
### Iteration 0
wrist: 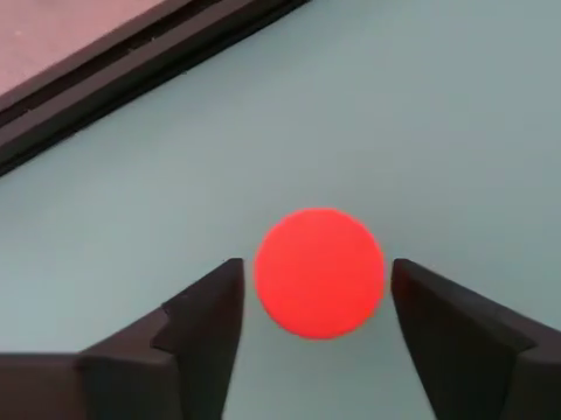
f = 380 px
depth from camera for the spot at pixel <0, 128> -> about 13.8 centimeters
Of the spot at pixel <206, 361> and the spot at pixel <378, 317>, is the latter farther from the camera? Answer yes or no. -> yes
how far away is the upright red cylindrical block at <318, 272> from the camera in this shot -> about 8.7 centimeters
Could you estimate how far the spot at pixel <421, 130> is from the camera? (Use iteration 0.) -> about 14.1 centimeters

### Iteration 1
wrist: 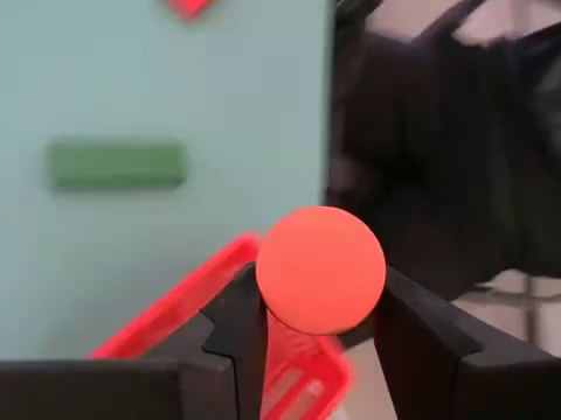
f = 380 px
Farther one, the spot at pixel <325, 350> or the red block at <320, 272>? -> the spot at pixel <325, 350>

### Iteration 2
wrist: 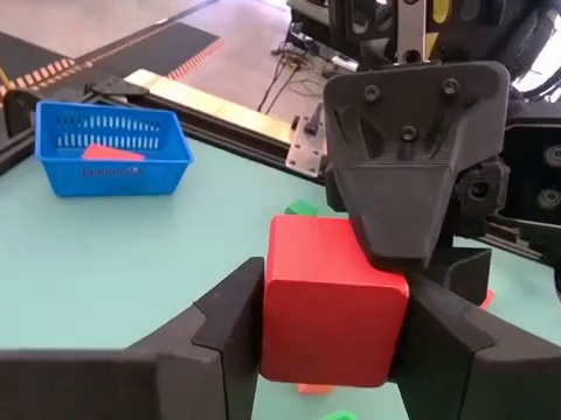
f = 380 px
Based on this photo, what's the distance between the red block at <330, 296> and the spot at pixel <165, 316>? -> about 28.4 centimeters
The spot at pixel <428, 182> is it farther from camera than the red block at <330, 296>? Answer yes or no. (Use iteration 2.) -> yes
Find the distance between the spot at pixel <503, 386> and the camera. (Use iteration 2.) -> about 5.1 centimeters

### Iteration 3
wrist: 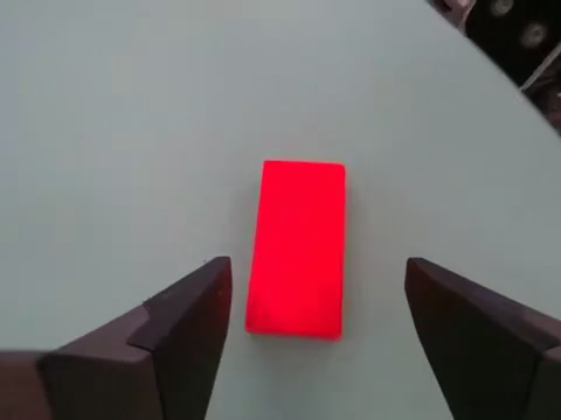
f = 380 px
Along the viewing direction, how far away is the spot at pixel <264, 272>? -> about 12.9 centimeters
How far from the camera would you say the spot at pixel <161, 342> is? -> about 6.3 centimeters

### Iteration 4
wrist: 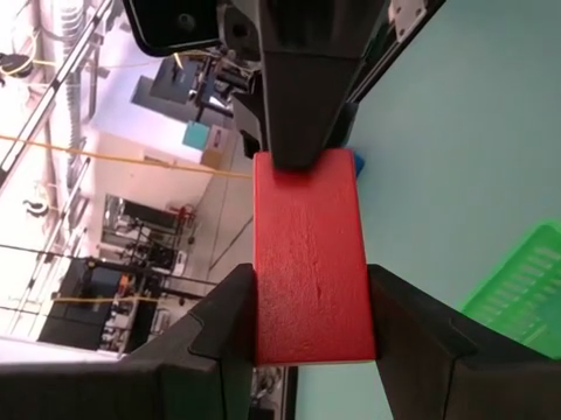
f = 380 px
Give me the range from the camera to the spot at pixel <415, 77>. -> about 46.7 centimeters
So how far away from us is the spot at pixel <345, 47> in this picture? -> about 10.2 centimeters
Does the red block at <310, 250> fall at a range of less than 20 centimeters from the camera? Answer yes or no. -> yes
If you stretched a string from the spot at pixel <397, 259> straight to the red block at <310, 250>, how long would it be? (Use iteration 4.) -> about 32.6 centimeters
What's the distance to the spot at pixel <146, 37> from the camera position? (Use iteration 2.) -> about 292.8 centimeters
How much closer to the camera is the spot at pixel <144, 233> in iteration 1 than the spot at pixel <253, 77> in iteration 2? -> 268.8 centimeters
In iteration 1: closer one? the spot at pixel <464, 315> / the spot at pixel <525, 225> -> the spot at pixel <464, 315>
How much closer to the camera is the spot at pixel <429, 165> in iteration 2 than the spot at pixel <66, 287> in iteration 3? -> 2.9 centimeters
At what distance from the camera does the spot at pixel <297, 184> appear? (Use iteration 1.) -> about 29.7 centimeters
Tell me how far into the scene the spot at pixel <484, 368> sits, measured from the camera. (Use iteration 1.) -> about 5.1 centimeters
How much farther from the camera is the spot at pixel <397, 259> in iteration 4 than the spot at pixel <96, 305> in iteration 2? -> 8.0 centimeters
